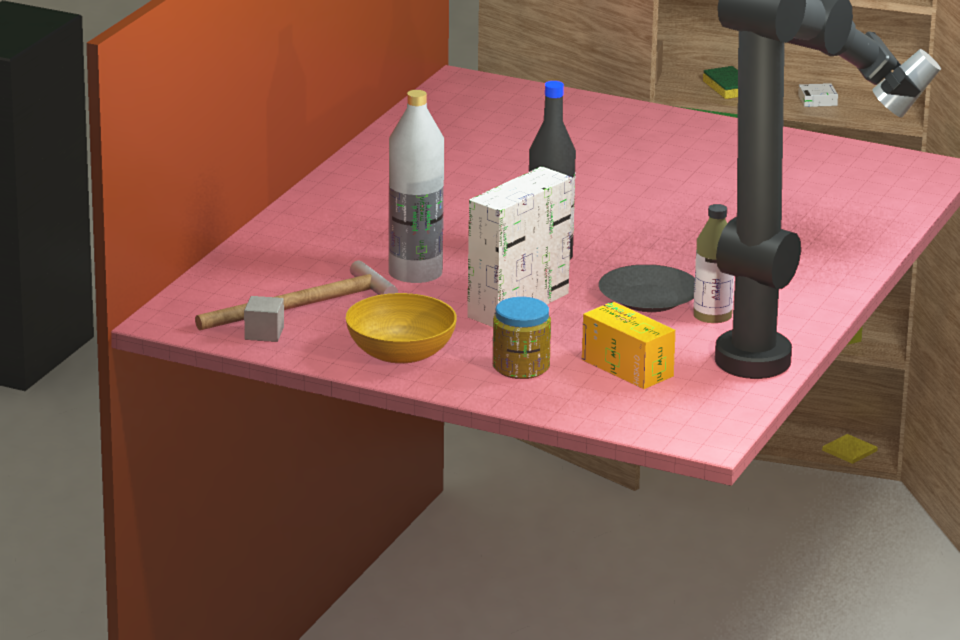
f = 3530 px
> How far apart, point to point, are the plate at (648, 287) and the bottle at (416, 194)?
roughly 0.40 m
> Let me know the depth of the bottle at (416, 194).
roughly 5.61 m
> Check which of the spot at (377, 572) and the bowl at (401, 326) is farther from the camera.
the spot at (377, 572)
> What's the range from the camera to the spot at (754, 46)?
roughly 5.15 m
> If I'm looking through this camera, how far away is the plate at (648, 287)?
roughly 5.67 m
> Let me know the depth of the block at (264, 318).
roughly 5.46 m
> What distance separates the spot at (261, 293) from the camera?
roughly 5.64 m
